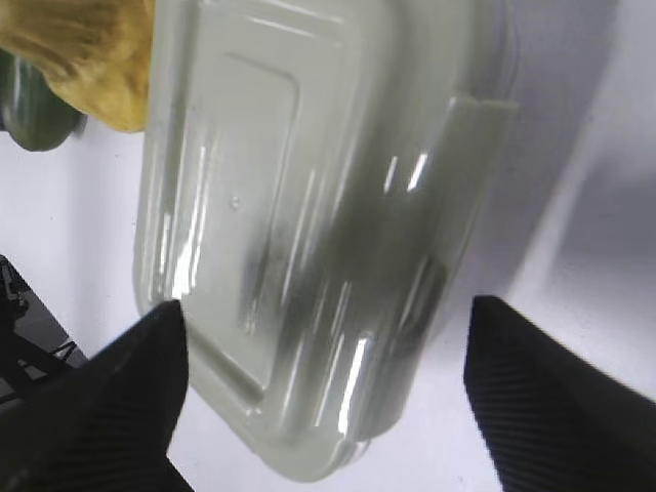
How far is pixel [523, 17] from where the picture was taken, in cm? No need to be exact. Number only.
13

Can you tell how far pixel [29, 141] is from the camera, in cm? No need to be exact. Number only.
29

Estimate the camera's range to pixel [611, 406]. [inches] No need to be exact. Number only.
3

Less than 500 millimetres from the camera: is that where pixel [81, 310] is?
Yep.

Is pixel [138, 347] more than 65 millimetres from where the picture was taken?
Yep.

